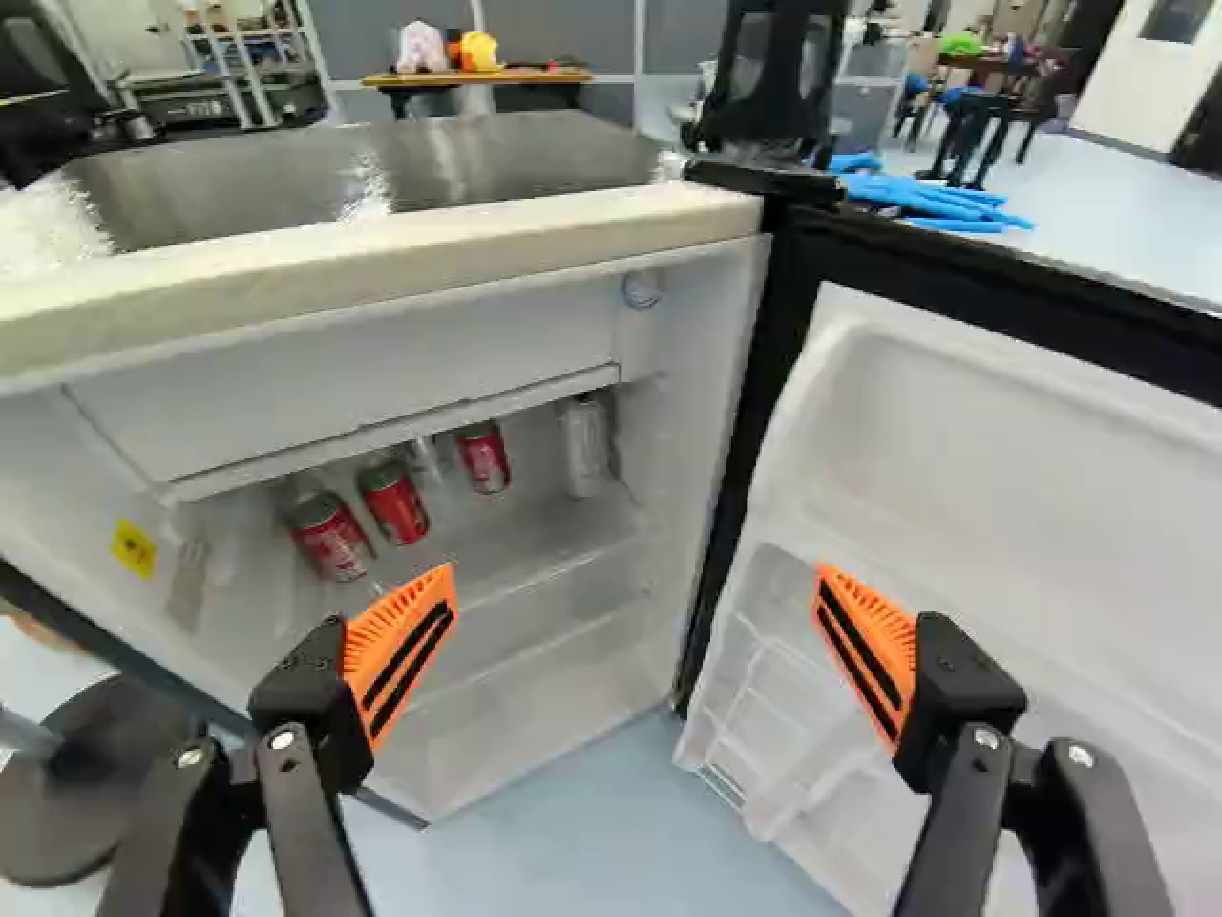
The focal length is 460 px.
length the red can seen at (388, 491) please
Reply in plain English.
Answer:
The span of the red can seen at (388, 491) along its longest direction is 105 millimeters.
